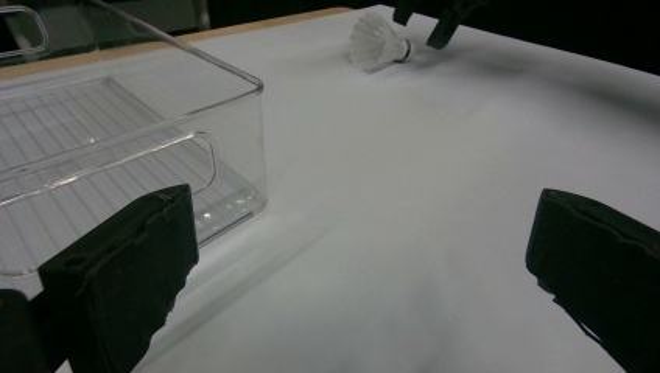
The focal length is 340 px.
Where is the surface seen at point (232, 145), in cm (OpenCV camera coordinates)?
(-4.8, -2.0, 16.5)

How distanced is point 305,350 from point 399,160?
0.160 m

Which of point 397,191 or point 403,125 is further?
point 403,125

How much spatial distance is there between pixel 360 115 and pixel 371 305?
0.631ft

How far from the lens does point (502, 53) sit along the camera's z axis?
0.484 meters

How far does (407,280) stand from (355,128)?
15.5cm

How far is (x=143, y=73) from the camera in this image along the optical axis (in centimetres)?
26.4

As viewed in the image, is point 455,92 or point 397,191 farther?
point 455,92

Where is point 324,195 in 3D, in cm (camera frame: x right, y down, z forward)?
(-0.4, 0.5, 22.3)

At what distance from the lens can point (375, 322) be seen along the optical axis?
0.515 ft

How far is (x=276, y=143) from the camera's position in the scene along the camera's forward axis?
26.6 centimetres

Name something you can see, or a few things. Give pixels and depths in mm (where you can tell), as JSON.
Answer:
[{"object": "shuttlecock", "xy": [377, 45], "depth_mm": 399}, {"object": "clear plastic bin", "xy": [117, 146]}]

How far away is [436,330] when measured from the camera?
156 millimetres

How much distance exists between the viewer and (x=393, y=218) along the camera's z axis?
8.30 inches

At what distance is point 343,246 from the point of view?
0.625ft

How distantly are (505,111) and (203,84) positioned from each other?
11.36 inches

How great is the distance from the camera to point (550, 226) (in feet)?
0.255

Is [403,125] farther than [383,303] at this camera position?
Yes
